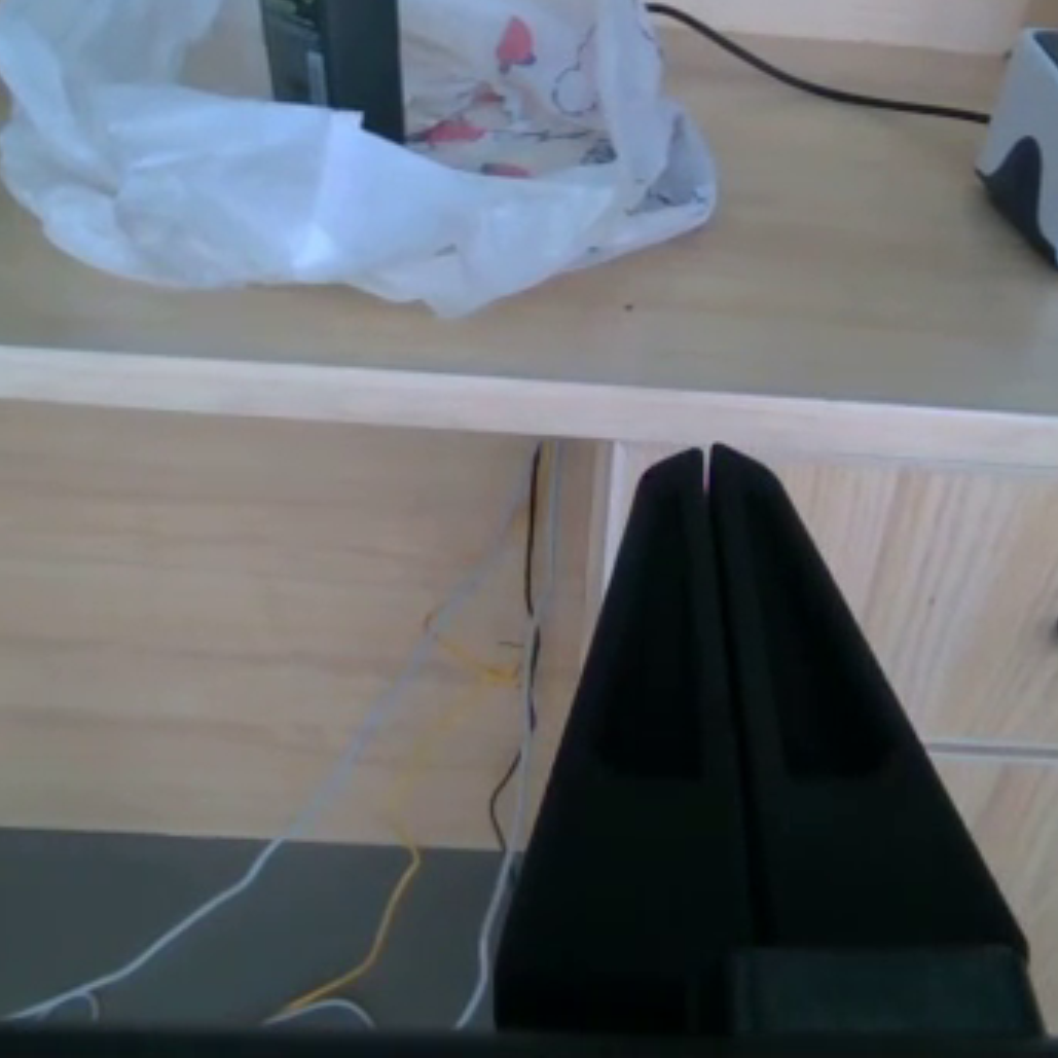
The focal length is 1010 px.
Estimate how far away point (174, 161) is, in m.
0.26
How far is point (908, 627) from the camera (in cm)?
34.3
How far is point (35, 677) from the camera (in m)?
1.07
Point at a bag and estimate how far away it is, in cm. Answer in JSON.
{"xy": [343, 134], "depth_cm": 24.6}
